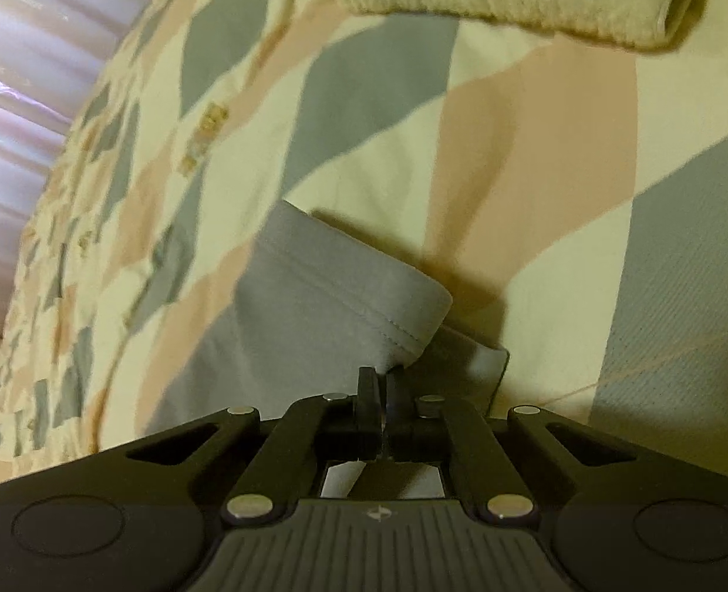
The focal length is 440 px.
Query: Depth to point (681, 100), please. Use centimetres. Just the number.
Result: 13.4
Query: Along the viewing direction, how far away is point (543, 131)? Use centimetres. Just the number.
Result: 19.0
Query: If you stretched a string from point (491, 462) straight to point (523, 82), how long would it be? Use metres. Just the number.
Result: 0.207
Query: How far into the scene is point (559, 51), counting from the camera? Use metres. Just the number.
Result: 0.190
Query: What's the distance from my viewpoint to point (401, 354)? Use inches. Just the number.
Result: 5.8
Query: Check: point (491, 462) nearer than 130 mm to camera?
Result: yes
